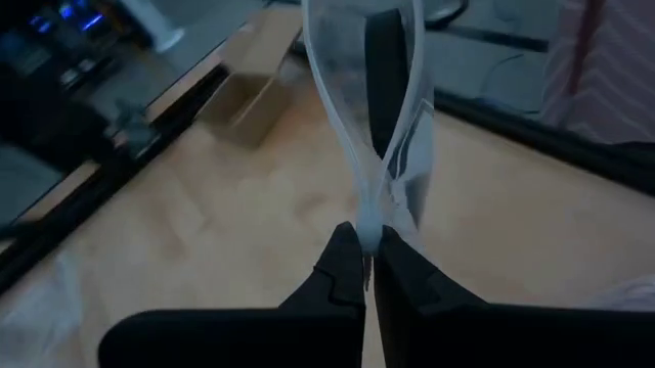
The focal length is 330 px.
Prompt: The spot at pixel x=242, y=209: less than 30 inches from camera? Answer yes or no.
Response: yes

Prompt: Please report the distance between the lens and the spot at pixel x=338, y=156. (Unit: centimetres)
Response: around 42.9 centimetres

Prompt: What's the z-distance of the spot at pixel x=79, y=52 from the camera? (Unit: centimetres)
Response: around 294.7 centimetres

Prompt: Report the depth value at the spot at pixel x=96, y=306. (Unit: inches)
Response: around 17.5 inches

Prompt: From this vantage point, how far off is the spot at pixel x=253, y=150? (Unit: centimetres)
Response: around 50.1 centimetres

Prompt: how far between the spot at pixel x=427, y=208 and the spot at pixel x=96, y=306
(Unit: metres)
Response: around 0.451 metres

